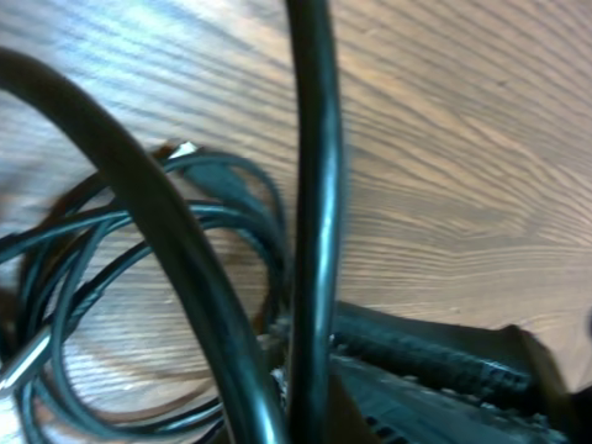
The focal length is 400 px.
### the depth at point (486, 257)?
13.1 in

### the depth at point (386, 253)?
9.8 in

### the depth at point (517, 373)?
4.6 in

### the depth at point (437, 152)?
9.6 in

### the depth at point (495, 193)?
12.1 in

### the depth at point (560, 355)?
23.0 in

